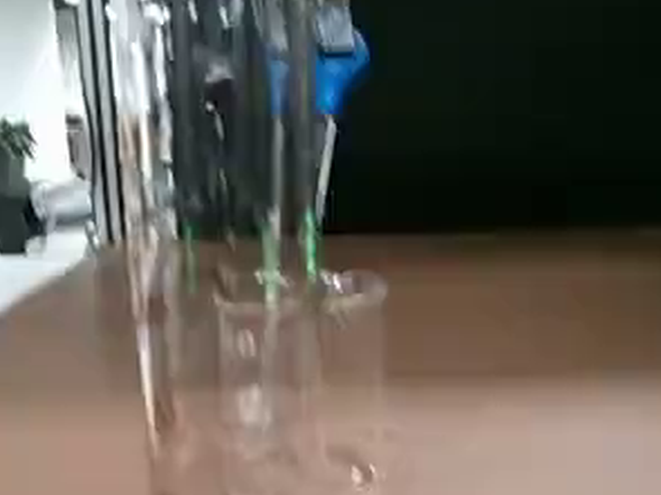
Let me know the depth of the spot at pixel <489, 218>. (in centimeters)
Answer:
The depth is 138.8 cm.
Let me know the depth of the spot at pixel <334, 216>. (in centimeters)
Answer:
The depth is 138.5 cm.
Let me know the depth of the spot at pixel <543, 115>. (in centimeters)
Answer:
The depth is 137.0 cm.
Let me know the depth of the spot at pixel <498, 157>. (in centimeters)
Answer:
The depth is 137.7 cm.
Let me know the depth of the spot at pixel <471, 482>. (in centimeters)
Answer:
The depth is 47.6 cm.
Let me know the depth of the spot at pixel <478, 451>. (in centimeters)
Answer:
The depth is 51.8 cm.
